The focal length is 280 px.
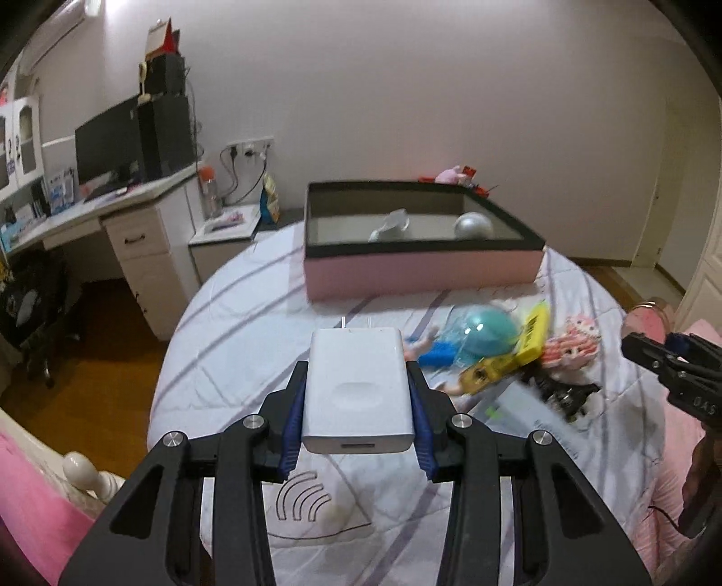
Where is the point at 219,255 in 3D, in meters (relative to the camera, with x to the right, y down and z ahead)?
(-0.577, -0.178, 1.079)

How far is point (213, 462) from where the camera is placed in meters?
0.06

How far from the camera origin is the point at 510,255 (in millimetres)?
272

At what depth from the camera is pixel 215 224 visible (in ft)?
3.52

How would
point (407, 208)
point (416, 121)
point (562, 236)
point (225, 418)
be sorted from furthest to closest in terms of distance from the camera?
point (562, 236) > point (416, 121) > point (407, 208) > point (225, 418)

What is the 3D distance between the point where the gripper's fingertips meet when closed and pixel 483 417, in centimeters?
8.1

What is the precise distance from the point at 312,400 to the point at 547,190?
2025mm

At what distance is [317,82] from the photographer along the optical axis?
100.5 cm

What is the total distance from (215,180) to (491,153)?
59.27 inches

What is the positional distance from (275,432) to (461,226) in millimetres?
279

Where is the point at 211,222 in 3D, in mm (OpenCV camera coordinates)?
(-656, -346, 1129)

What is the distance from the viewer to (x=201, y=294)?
0.901 feet

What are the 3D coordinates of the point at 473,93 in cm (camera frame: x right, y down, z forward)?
(62.5, -107.3, 107.4)

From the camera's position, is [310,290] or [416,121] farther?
[416,121]

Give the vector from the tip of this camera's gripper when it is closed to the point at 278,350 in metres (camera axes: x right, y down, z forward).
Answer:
(-0.061, 0.008, 0.085)

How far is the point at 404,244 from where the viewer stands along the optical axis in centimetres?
25.0

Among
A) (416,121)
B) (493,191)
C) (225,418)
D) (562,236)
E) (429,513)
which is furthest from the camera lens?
(562,236)

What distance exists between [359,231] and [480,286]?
0.19 m

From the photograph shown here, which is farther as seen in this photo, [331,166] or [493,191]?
[493,191]

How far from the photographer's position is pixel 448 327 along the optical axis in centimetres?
23.3

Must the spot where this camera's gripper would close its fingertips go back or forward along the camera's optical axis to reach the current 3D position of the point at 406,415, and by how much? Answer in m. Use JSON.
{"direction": "back", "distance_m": 0.044}

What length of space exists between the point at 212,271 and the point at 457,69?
156.9 cm

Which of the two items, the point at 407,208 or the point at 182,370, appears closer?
the point at 182,370

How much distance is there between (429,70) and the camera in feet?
3.27

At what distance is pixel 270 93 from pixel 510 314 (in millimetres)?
1353

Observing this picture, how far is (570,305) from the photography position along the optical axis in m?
0.26

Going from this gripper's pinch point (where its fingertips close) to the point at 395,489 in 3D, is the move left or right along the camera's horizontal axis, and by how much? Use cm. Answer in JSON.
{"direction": "right", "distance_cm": 2.3}
